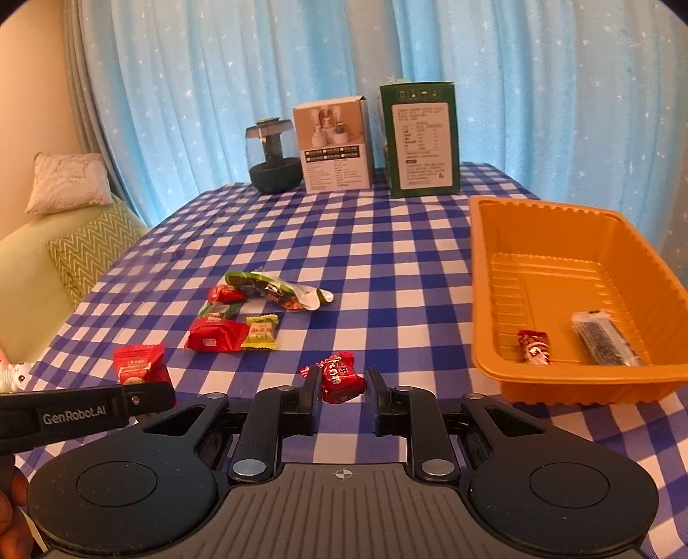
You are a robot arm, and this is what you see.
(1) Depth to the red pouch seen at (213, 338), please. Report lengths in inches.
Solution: Looks like 11.2 in.
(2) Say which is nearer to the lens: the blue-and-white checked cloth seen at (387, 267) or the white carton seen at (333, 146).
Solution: The blue-and-white checked cloth is nearer the lens.
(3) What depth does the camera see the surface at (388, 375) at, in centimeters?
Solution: Its depth is about 24.3 cm.
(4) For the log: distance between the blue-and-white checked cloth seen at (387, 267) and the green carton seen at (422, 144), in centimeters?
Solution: Straight line: 25.9 cm.
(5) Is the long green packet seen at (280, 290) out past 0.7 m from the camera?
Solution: Nope
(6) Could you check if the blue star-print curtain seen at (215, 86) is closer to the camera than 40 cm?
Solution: Nope
